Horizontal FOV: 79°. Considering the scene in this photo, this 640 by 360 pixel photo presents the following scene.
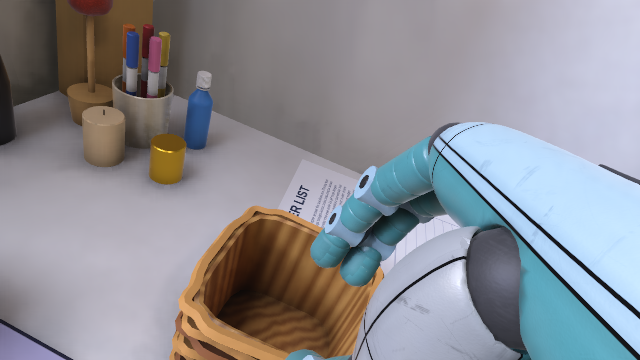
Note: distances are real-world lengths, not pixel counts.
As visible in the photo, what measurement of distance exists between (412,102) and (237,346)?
0.491 m

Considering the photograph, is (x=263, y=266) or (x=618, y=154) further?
(x=618, y=154)

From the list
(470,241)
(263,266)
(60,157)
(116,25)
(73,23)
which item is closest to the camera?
(470,241)

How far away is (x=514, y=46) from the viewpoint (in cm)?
54.5

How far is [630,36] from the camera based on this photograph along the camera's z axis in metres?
0.504

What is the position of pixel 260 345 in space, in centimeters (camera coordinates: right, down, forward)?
(-3.6, 10.1, 23.5)

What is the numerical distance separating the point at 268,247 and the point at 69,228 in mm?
204

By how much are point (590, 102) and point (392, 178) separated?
0.537 m

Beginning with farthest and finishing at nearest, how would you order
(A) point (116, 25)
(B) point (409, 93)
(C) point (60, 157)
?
(B) point (409, 93)
(A) point (116, 25)
(C) point (60, 157)

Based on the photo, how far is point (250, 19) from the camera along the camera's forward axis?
0.625 meters

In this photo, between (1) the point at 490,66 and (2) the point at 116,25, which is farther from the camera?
(1) the point at 490,66

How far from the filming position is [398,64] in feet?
1.964

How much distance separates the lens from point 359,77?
2.049ft

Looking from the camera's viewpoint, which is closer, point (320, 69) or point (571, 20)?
point (571, 20)

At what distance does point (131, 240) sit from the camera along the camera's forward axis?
15.49 inches

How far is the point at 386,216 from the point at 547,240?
13.6 centimetres

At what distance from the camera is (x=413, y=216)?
20.2 centimetres

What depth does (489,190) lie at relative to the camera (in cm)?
9.4

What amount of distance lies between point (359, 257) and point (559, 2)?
0.497 meters

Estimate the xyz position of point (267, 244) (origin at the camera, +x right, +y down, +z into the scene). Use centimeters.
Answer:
(-4.7, 5.8, 35.0)

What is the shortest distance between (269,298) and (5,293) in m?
0.218

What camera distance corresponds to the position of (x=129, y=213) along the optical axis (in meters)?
0.421

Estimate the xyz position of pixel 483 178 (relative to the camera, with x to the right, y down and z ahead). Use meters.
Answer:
(0.042, 0.000, 0.099)
